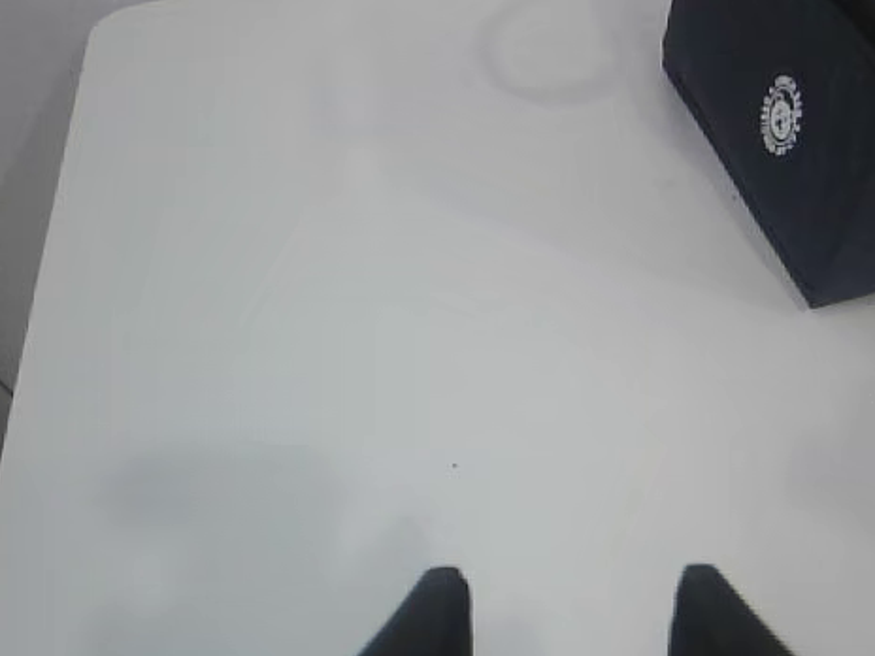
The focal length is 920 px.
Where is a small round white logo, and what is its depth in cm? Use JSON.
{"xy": [783, 102], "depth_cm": 42.5}
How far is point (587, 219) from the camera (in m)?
0.506
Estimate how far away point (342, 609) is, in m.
0.389
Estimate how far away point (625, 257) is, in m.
0.486
